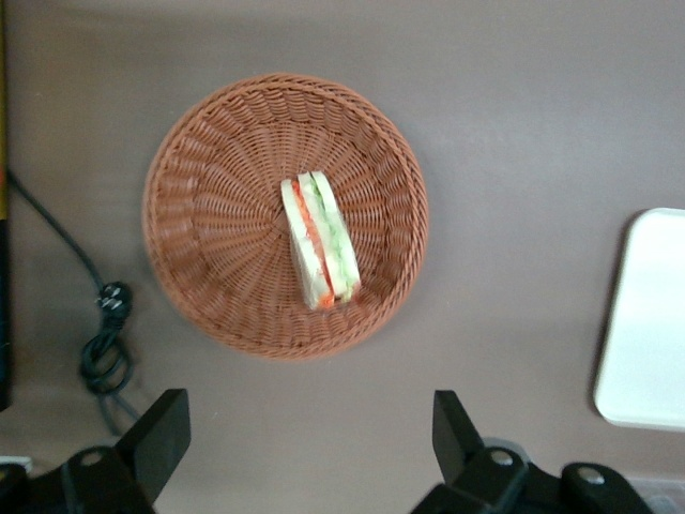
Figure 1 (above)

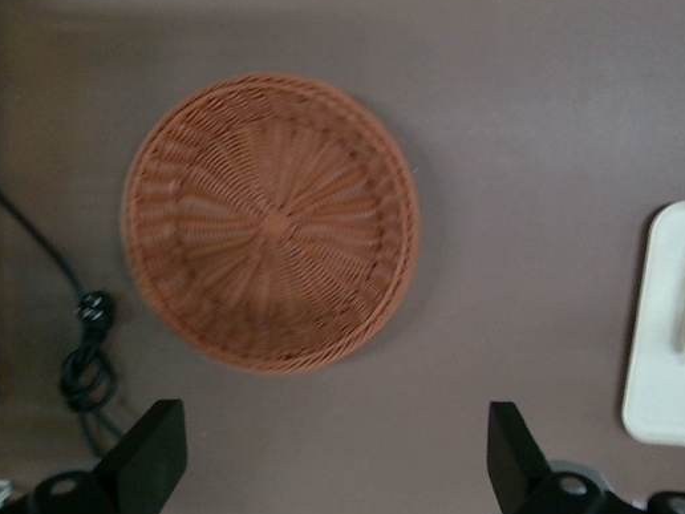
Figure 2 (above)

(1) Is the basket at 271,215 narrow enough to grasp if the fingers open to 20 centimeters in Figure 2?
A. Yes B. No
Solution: B
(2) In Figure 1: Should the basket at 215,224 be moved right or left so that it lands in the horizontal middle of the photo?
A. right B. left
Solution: A
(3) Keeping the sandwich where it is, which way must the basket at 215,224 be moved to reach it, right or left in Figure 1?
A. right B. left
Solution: A
